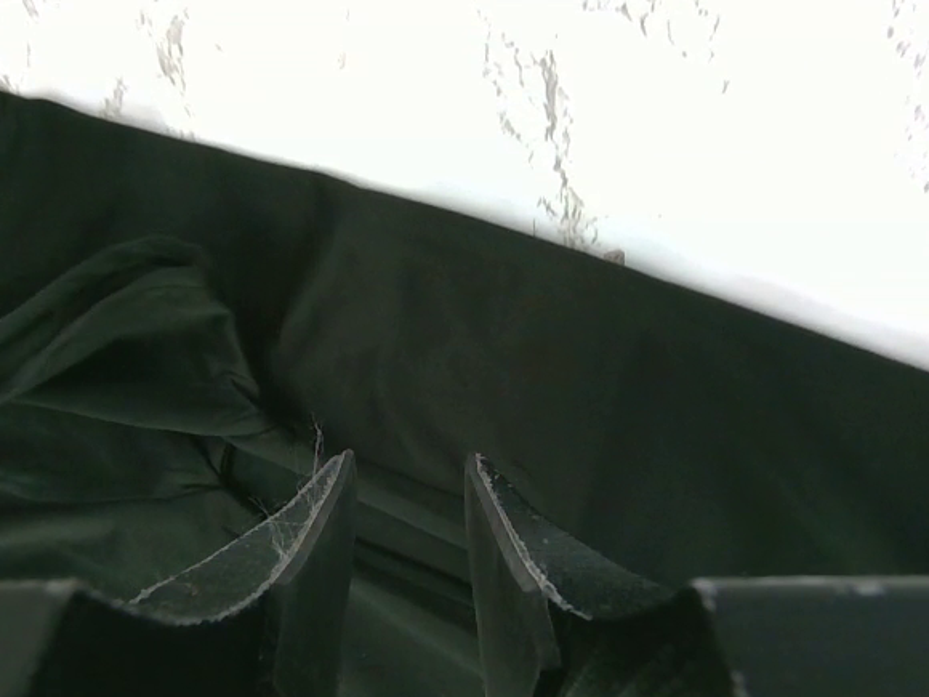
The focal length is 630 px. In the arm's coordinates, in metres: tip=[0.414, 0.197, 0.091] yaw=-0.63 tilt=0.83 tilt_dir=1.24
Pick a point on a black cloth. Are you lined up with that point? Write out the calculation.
Black cloth: at (165, 305)
Going straight down, the gripper lands at: (475, 429)
Error right in the picture ≈ -0.121 m
Error up in the picture ≈ 0.045 m
Picture right, in the arm's axes = (cos(yaw), sin(yaw)) = (cos(-0.63), sin(-0.63)) = (0.808, -0.589)
Picture up, in the arm's axes = (-sin(yaw), cos(yaw)) = (0.589, 0.808)
Move = error right · picture right + error up · picture up = -0.121 · (0.808, -0.589) + 0.045 · (0.589, 0.808) = (-0.071, 0.108) m
New position = tip + move = (0.414, 0.197) + (-0.071, 0.108) = (0.343, 0.305) m
Distance to move = √((-0.071)² + 0.108²) = 0.129 m
Lined up (within 0.02 m)? 0.129 ≥ 0.02, so no
